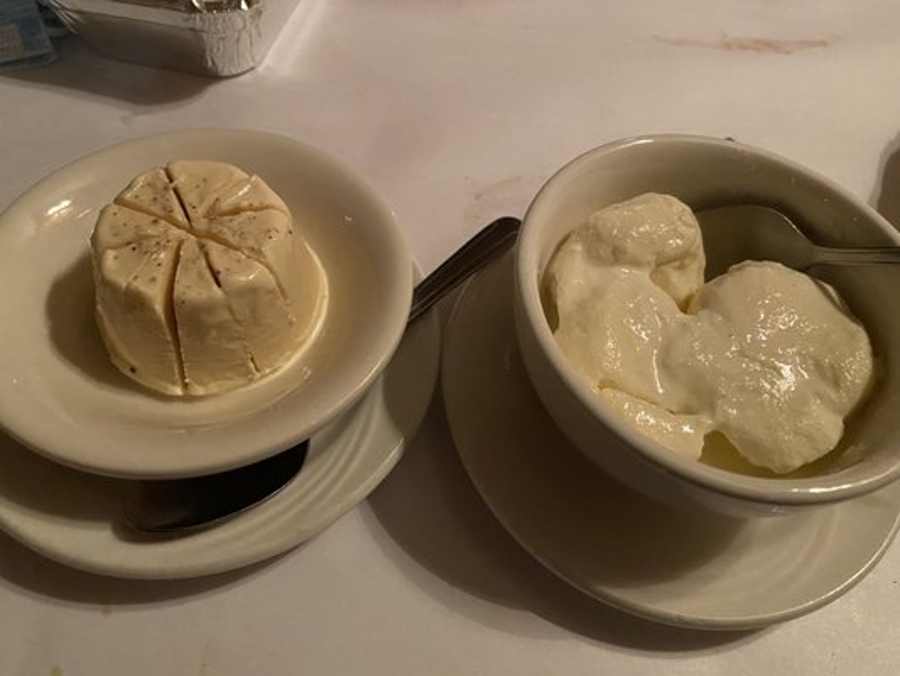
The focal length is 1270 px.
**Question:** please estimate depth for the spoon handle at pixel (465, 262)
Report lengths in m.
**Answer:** Roughly 0.438 metres

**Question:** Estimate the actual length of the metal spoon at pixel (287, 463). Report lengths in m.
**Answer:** Roughly 0.147 metres

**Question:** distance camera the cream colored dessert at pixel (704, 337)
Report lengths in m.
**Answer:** Roughly 0.393 metres

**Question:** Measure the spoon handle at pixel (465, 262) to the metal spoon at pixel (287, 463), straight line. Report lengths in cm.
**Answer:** Roughly 9.7 centimetres

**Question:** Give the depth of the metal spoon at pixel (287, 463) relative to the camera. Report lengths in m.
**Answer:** Roughly 0.393 metres

